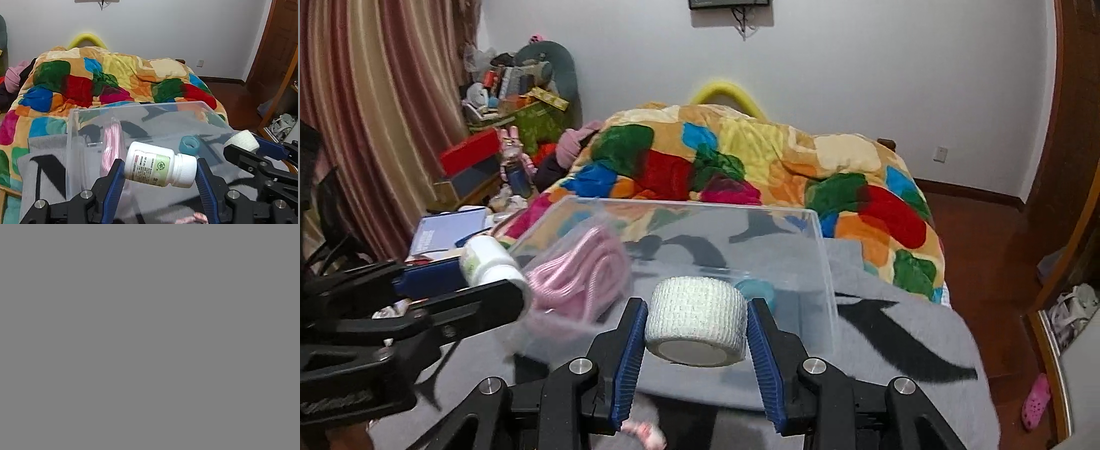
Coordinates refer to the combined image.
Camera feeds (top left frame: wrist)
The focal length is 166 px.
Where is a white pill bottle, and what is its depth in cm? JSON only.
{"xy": [160, 167], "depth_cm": 10.9}
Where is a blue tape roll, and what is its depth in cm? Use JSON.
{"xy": [189, 146], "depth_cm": 30.0}
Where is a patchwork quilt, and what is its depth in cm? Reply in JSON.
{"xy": [107, 81], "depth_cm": 70.1}
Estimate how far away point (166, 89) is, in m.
0.733
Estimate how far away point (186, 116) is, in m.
0.331
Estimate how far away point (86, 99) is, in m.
0.613
